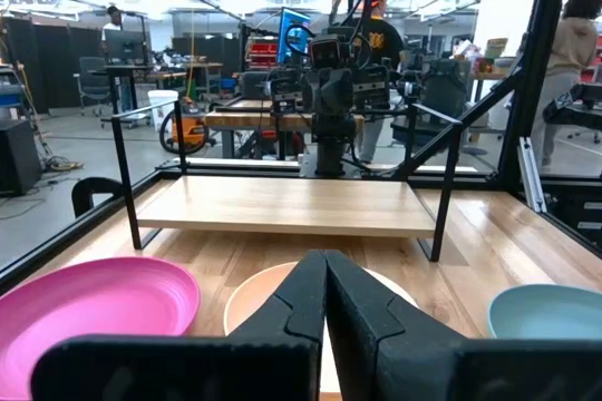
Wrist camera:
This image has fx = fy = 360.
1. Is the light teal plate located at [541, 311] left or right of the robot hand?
right
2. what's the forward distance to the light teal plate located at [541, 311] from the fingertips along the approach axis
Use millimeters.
221
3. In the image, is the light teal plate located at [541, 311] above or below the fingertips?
below
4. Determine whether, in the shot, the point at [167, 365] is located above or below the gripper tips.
below
